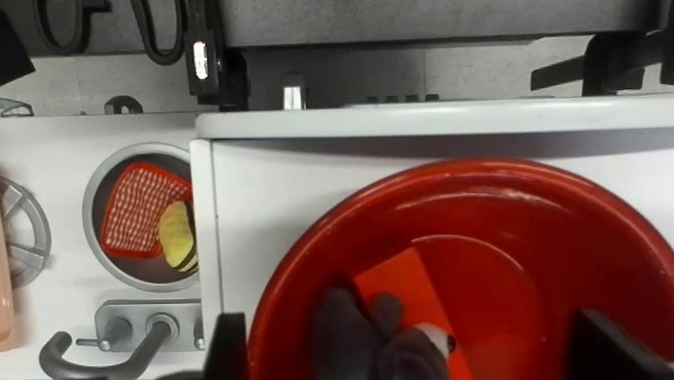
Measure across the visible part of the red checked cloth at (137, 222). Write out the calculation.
Actual span ≈ 10.7 cm
Endpoints: (121, 256), (164, 169)
Span in pixels = sqrt((164 - 121)^2 + (256 - 169)^2) = 97 px
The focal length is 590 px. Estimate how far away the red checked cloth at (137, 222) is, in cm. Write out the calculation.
Distance from the camera = focal length * actual span / span in pixels = 590 * 10.7 / 97 = 65.1 cm
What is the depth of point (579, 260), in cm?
22.2
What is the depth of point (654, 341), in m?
0.210
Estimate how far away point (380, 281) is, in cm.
23.7
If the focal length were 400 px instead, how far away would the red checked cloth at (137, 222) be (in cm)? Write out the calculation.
Distance from the camera = focal length * actual span / span in pixels = 400 * 10.7 / 97 = 44.1 cm
